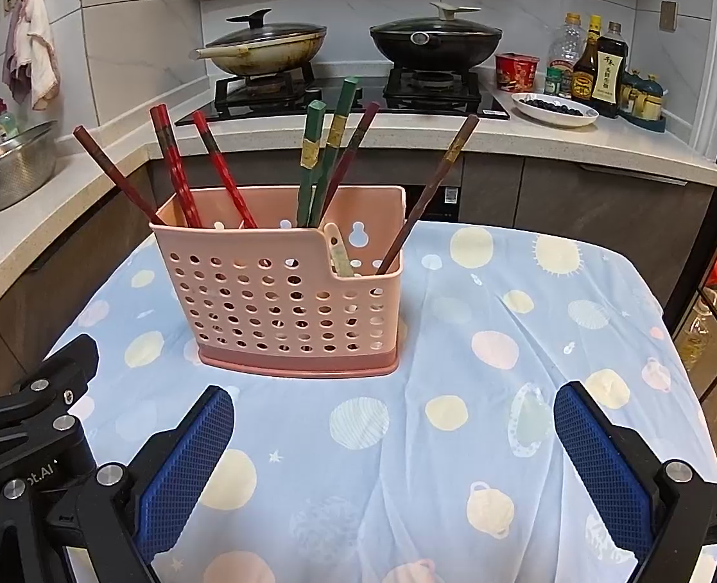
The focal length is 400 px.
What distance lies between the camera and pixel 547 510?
230mm

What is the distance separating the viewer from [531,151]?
2.198ft

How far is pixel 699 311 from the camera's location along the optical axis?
0.92 meters

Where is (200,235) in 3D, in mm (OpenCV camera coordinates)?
(-109, -37, 257)

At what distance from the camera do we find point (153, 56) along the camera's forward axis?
2.881 ft

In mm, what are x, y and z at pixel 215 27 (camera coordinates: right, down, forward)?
(-511, -887, 1076)

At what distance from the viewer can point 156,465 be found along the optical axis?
7.0 centimetres

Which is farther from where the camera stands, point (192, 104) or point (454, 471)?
point (192, 104)

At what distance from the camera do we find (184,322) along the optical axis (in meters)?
0.40

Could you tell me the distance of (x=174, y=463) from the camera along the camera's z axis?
0.07 metres

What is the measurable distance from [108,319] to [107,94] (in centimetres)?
68.8

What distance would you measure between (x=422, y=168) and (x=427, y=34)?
298 millimetres

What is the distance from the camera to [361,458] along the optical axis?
27.8cm

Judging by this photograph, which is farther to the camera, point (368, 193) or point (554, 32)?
point (554, 32)

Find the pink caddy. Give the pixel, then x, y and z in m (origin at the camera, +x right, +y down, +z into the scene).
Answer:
(280, 291), at (-0.056, 0.000, 0.284)

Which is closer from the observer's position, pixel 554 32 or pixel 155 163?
pixel 155 163

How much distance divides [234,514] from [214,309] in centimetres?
15.9

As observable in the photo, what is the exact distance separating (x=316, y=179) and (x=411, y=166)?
56.9 centimetres
